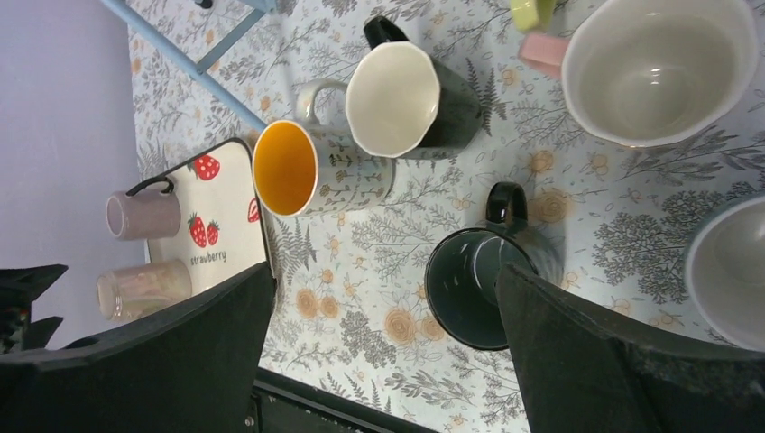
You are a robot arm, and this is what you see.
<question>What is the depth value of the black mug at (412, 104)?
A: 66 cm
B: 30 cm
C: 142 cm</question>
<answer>B: 30 cm</answer>
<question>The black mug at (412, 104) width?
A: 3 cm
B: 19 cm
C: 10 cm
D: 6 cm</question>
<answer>C: 10 cm</answer>
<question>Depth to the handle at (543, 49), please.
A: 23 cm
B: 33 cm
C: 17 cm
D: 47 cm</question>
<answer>A: 23 cm</answer>
